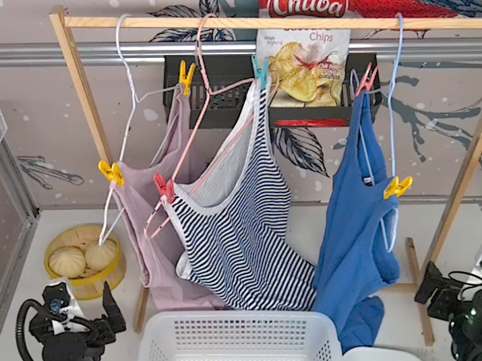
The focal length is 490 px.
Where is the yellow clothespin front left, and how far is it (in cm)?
(116, 175), 64.9 cm
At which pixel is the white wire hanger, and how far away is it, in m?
(104, 232), 0.643 m
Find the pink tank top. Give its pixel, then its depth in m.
(152, 218), 0.674 m
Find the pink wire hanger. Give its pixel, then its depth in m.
(209, 92), 0.695 m
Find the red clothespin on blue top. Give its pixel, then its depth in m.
(368, 81), 0.797 m
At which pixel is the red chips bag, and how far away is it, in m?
(307, 66), 0.879 m
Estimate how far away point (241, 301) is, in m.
0.921
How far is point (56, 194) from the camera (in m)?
1.250
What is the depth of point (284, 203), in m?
1.022
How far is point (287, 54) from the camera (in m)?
0.882
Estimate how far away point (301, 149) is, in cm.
119.7
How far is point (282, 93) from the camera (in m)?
0.893
